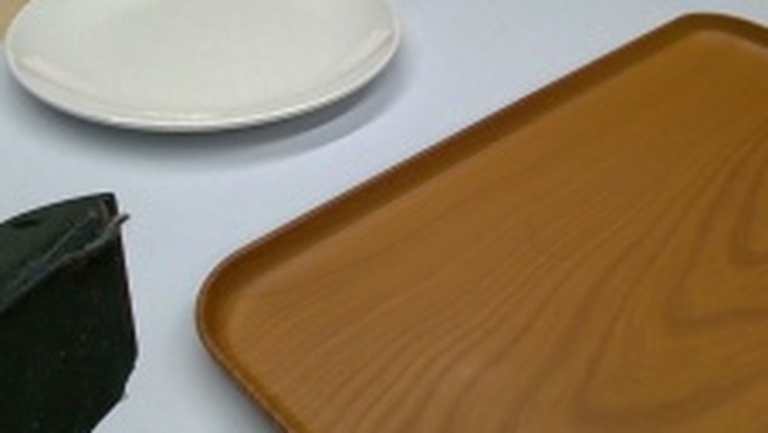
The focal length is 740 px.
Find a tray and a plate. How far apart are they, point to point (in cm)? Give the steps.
Tray: at (735, 201), depth: about 32.4 cm
Plate: at (201, 32), depth: about 40.3 cm
Gap in the image plane: about 27.8 cm
Depth gap = 40.3 - 32.4 = 7.9 cm
Straight-line distance = sqrt(gap in the image plane^2 + depth gap^2) = sqrt(27.8^2 + 7.9^2) = 28.9 cm
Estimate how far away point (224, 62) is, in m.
0.381
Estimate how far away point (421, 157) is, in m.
0.314
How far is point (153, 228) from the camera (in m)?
0.287
